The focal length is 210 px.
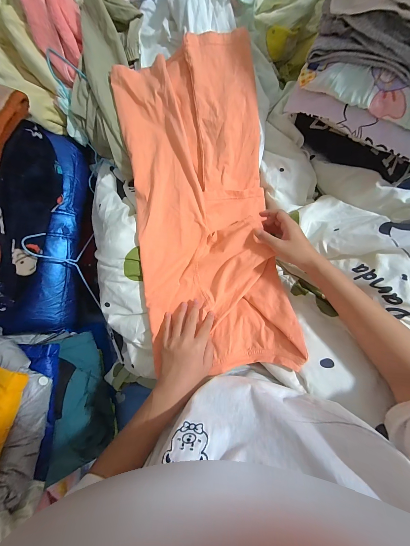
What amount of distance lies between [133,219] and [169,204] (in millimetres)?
78

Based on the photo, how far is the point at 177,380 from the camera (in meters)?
0.32

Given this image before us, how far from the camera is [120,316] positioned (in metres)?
0.41

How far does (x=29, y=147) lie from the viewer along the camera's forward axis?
1.387 ft

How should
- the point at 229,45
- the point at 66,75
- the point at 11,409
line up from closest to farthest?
the point at 11,409 → the point at 229,45 → the point at 66,75

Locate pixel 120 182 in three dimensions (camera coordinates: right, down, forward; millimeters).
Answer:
(-199, -213, 499)

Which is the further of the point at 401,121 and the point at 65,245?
the point at 65,245

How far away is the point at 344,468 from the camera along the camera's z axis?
0.665ft

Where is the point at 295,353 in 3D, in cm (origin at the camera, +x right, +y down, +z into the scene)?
(14.6, 13.0, 34.0)

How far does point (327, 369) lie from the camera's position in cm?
32.8

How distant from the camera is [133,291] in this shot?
15.72 inches

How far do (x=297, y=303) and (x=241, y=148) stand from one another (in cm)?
33.6

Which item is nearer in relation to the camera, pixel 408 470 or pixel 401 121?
pixel 408 470

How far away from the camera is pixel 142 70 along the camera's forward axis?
0.45 metres

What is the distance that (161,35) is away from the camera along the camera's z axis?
1.429ft

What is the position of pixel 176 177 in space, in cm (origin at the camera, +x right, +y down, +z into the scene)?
(-5.9, -19.6, 43.3)

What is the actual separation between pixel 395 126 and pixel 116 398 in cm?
81.9

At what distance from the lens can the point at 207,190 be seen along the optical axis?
432 millimetres

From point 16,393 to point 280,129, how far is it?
2.232 ft

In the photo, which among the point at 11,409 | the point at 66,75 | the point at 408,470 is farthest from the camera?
the point at 66,75

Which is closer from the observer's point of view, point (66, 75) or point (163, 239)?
point (163, 239)

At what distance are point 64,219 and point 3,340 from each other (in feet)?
0.90

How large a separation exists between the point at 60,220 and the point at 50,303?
7.49 inches
